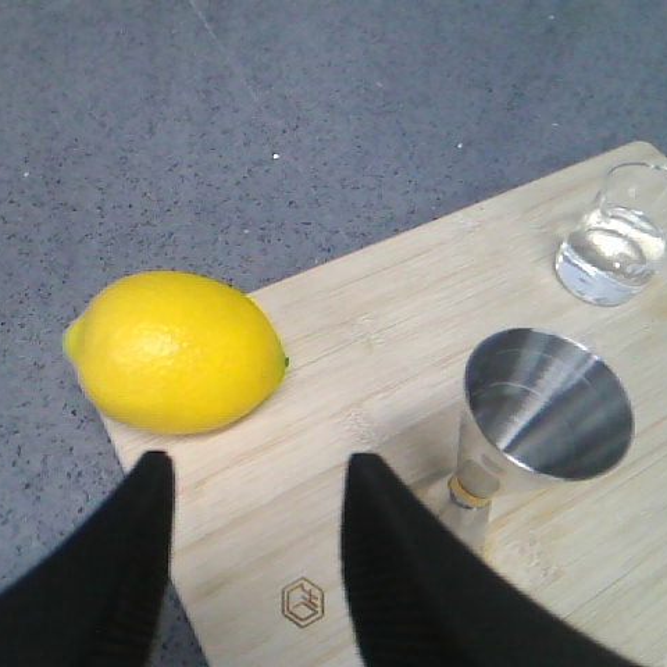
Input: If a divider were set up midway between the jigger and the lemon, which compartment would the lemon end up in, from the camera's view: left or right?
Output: Left
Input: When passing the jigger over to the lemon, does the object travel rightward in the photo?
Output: No
